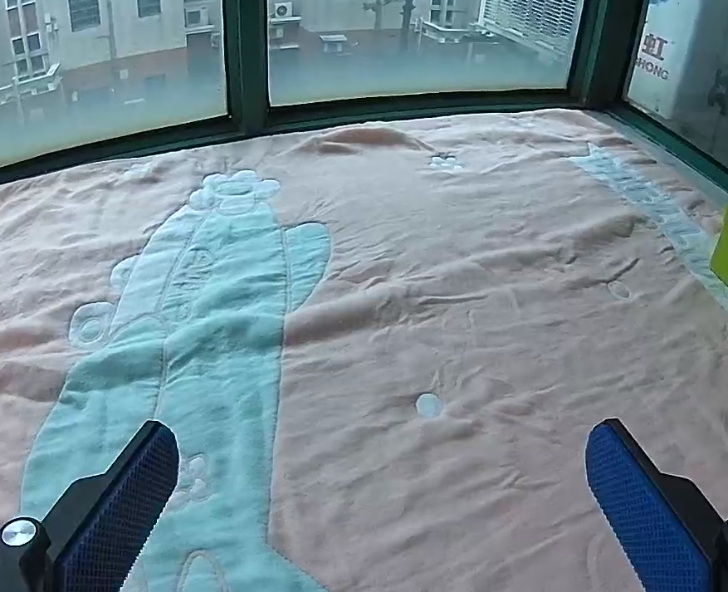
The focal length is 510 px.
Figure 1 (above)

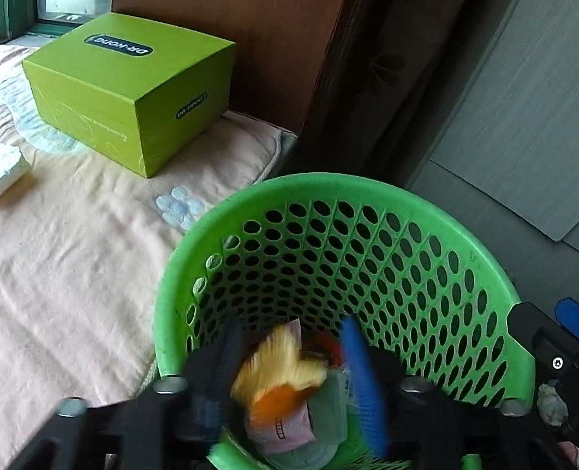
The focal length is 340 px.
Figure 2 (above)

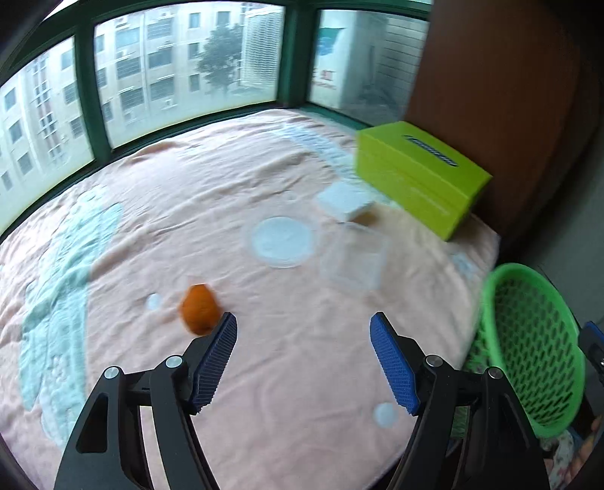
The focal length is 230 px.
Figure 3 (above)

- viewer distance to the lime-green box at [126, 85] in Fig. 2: 22.8 cm
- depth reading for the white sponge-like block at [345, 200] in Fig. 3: 29.7 cm
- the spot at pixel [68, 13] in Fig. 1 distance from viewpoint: 49.2 cm
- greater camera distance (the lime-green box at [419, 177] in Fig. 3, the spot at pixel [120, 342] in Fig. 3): The lime-green box at [419, 177] in Fig. 3
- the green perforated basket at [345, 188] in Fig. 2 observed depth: 29.0 cm
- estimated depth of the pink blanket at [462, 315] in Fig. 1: 40.8 cm
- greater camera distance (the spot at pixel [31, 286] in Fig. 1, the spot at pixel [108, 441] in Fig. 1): The spot at pixel [31, 286] in Fig. 1
